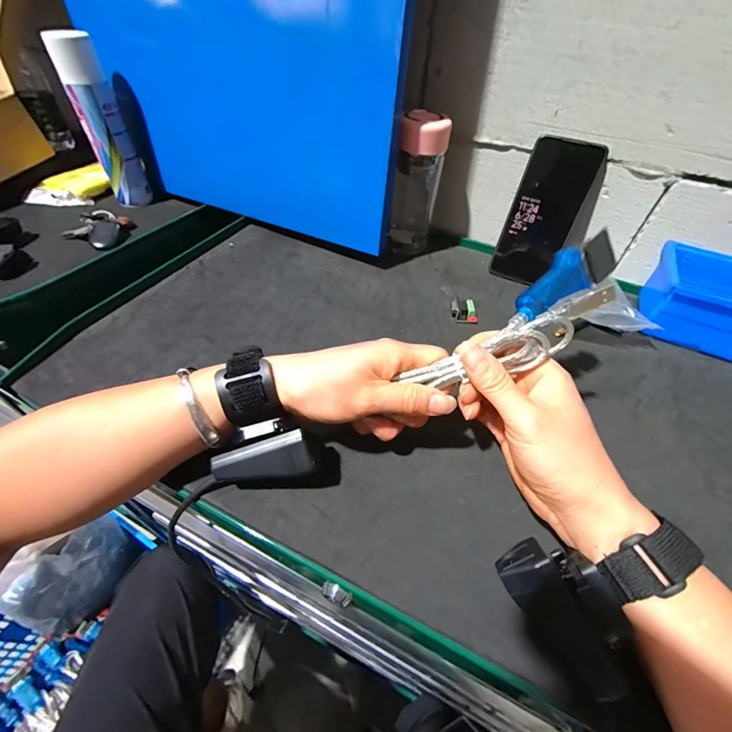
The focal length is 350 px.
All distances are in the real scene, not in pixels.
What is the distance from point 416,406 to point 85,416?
0.211 meters

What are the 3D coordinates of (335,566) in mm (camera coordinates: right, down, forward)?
(-20, 131, 230)

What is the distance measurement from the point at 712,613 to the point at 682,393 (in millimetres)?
253

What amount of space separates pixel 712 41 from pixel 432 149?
0.253m

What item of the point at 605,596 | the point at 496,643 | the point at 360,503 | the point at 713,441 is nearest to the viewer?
the point at 605,596

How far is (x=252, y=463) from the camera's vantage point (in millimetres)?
238

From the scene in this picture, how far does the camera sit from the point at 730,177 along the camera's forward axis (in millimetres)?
366

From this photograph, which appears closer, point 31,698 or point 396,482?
point 396,482

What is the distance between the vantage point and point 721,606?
6.76 inches

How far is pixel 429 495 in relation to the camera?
0.871ft

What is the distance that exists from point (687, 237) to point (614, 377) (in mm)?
206

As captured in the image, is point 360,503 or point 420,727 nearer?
point 360,503

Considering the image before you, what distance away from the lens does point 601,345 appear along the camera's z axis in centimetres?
39.6

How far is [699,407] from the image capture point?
13.40 inches

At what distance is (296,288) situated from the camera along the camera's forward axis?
0.433 m

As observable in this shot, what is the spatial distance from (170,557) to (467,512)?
19.14 inches

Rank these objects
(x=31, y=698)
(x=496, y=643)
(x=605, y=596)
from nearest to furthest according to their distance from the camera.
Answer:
(x=605, y=596) < (x=496, y=643) < (x=31, y=698)

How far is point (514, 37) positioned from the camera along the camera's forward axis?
369 mm

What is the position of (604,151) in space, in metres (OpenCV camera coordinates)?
(0.262, -0.235, 0.386)

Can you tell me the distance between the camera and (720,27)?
1.014 ft

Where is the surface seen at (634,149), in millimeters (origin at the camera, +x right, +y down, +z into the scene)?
(292, -236, 383)

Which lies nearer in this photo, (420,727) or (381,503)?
(381,503)

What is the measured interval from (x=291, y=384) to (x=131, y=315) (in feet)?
0.879
